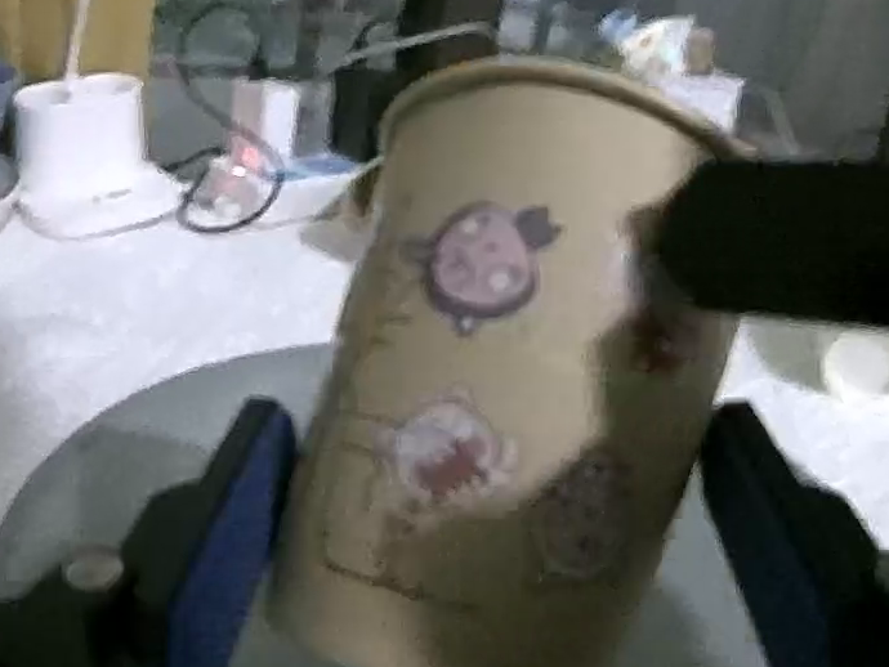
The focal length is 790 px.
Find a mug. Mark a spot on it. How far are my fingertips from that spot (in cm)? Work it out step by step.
Where the fingertips would meet: pixel (490, 426), depth: about 13.1 cm
Mug: pixel (500, 452), depth: about 9.1 cm
Ahead = object depth - fingertip depth = 9.1 - 13.1 = -4.0 cm
Right of the fingertips: about 0.1 cm
Down from the fingertips: about -0.7 cm
Straight-line distance = sqrt(ahead^2 + right^2 + down^2) = sqrt((-4.0)^2 + 0.1^2 + (-0.7)^2) = 4.1 cm
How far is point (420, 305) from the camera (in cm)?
10.2
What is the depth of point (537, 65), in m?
0.11
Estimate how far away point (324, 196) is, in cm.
53.1
